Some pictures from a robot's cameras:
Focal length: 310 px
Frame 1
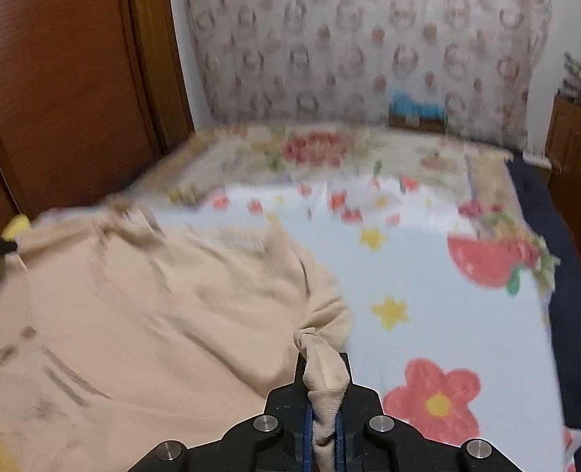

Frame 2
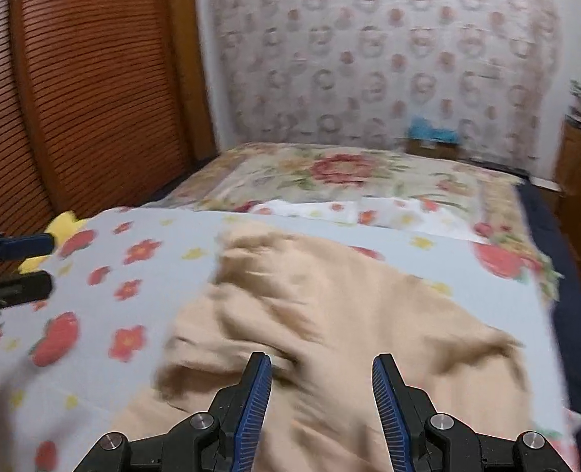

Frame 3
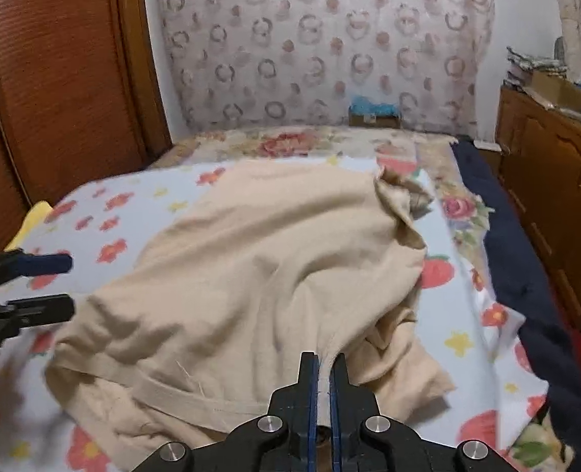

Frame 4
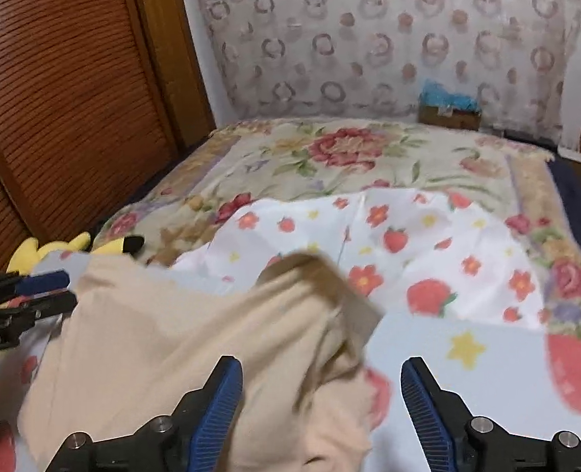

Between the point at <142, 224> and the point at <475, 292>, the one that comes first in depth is the point at <475, 292>.
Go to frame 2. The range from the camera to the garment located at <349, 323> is 22.4 cm.
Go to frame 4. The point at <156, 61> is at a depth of 103.3 cm.
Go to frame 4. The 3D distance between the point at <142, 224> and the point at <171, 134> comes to 58.9 cm.
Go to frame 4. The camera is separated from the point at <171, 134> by 121.9 cm.
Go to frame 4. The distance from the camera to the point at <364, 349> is 18.6 cm.
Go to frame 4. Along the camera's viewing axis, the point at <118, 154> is 99.0 cm out.
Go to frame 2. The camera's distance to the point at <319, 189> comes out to 106.8 cm.
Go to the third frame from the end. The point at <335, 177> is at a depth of 114.2 cm.
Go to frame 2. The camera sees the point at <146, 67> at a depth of 105.4 cm.
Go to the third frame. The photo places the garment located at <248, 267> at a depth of 21.2 cm.
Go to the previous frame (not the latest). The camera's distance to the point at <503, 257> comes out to 61.3 cm.
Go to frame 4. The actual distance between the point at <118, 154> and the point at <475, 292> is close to 113.8 cm.
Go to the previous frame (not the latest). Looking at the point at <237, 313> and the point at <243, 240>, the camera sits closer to the point at <237, 313>.
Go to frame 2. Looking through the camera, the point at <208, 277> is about 30.0 cm away.
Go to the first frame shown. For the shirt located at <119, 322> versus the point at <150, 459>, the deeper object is the shirt located at <119, 322>.
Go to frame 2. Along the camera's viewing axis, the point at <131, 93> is 102.3 cm out.
